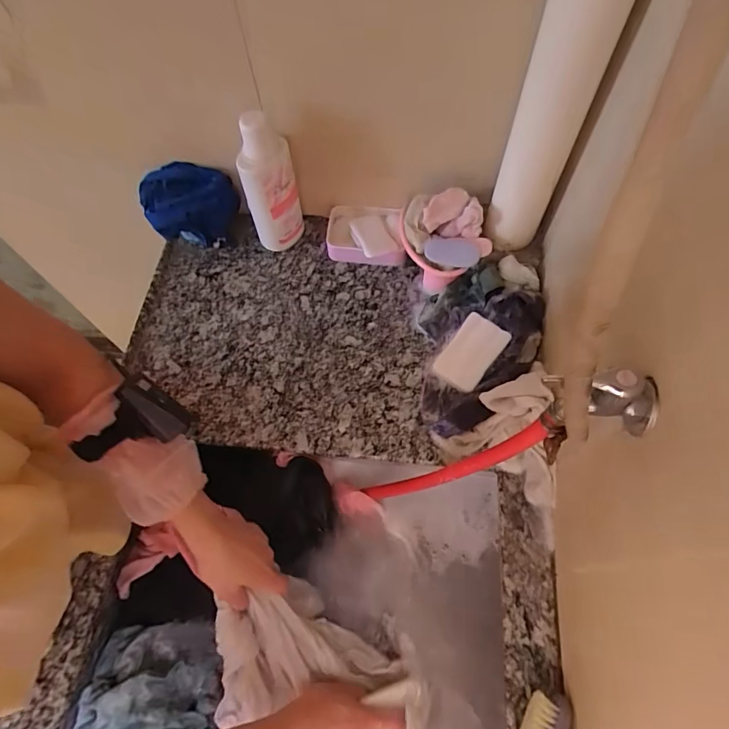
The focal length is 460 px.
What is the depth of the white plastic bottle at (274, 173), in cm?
66.5
